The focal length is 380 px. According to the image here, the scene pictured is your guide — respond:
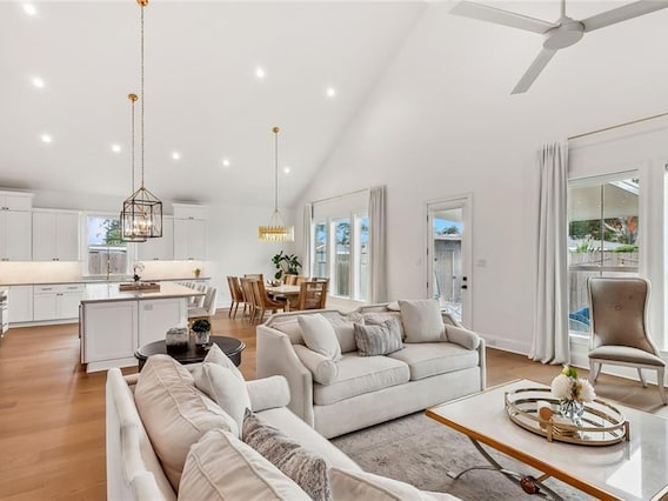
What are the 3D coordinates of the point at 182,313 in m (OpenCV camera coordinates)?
(-2.01, 0.84, 4.98)

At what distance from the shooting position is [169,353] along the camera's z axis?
2.97 meters

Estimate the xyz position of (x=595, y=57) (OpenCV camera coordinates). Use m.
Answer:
(2.98, -2.21, 4.42)

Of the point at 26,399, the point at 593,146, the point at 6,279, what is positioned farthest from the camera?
the point at 6,279

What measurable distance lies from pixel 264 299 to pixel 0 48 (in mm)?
5144

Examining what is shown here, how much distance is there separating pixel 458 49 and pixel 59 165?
739cm

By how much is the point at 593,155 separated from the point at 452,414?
3.89m

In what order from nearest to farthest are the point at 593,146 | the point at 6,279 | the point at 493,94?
1. the point at 593,146
2. the point at 493,94
3. the point at 6,279

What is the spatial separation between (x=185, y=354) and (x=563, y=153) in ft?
15.7

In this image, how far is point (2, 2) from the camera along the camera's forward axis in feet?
14.4

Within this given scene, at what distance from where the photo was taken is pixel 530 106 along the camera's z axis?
16.6 ft

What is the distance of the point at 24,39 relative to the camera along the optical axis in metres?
4.82

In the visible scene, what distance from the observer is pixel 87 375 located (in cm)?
419

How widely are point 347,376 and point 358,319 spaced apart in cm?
87

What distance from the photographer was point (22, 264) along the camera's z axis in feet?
24.1

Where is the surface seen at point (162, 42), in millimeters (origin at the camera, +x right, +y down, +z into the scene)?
(-2414, -2924, 5277)

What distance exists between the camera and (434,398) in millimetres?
3280

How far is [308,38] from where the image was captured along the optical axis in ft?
19.0

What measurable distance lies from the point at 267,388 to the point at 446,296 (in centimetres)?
469

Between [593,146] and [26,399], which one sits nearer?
[26,399]

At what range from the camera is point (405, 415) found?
3.17 meters

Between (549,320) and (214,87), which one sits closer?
(549,320)
